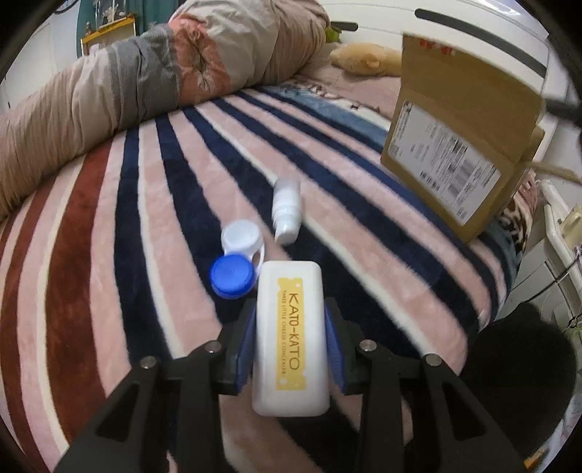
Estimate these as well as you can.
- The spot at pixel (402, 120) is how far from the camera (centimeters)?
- Somewhere near 19.7 cm.
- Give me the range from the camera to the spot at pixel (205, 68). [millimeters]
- 362 mm or so.
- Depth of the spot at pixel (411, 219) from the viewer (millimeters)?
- Roughly 198 mm.
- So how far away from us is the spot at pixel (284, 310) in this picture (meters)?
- I'd say 0.107 m.
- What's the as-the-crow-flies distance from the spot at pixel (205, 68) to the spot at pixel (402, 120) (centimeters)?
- Just about 44.9 cm.
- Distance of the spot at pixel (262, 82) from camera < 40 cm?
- Nope.
